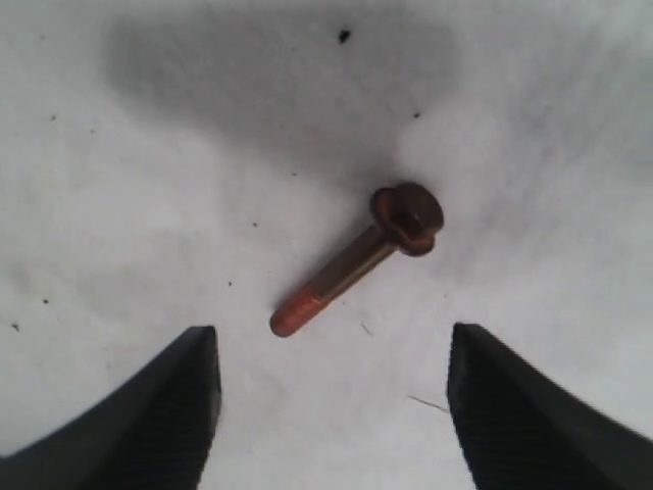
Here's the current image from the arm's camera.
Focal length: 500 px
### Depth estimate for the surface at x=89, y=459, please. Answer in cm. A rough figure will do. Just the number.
7

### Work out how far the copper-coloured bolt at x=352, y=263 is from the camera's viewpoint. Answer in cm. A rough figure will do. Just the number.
15

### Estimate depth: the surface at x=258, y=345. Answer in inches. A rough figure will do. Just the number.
7

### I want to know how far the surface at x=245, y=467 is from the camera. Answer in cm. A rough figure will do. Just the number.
23

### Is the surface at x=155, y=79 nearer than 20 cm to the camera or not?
Yes.

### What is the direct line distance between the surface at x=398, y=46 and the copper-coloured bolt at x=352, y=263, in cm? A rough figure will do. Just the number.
6

